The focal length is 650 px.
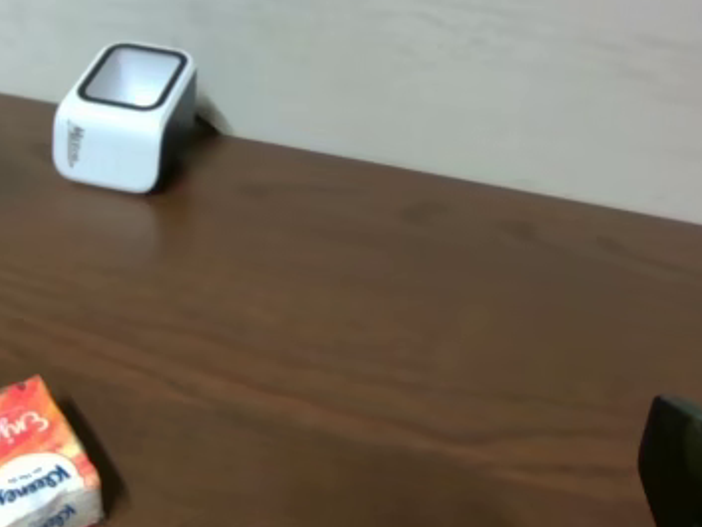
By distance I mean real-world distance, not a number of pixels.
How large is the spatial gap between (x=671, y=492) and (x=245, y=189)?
46.5 cm

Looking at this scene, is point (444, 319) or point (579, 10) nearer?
point (444, 319)

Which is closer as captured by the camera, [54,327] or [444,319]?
[54,327]

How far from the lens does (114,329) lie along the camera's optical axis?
1.185 feet

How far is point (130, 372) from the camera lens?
33.5 cm

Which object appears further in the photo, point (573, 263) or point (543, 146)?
point (543, 146)

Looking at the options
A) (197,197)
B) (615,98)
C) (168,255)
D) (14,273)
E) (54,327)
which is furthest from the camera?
(615,98)

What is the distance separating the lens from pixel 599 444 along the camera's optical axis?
348 mm

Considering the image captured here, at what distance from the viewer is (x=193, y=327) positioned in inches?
14.74

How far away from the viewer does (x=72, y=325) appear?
0.357 m

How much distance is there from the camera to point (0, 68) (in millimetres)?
618

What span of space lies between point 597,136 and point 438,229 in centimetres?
18.0

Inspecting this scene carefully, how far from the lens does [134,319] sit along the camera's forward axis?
37.1 cm

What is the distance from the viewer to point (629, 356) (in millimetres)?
416

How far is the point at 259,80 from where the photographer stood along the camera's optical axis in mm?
592

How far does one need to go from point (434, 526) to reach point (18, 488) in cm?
17.1

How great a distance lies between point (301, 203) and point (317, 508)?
28.5 centimetres

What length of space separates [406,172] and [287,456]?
14.21 inches

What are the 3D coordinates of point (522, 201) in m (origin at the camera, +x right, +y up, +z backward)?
(0.153, 0.056, -0.592)

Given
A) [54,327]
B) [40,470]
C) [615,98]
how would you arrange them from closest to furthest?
[40,470]
[54,327]
[615,98]

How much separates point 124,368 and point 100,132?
21.7cm

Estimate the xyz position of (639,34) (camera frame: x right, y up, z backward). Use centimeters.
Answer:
(23.4, 18.7, -53.2)

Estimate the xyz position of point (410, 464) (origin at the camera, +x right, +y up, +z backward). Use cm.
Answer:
(2.8, -9.5, -31.6)
